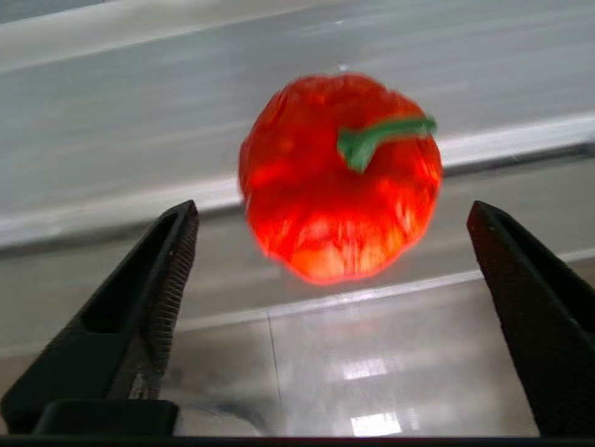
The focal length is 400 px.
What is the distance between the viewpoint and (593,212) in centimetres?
24.1

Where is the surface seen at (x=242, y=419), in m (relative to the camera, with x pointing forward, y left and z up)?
(0.248, 0.035, -0.122)

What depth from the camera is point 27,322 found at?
0.253 meters

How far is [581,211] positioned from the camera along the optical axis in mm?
242

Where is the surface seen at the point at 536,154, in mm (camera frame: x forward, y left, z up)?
(247, -149, 43)

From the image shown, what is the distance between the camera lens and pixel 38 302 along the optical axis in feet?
0.831

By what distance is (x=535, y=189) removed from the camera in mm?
244

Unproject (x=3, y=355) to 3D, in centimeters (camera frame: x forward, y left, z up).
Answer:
(25.3, 18.6, -8.4)

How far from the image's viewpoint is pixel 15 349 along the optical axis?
0.253 meters

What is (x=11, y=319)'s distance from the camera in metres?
0.254

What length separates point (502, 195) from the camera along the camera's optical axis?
245mm

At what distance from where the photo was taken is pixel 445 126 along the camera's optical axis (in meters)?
0.228
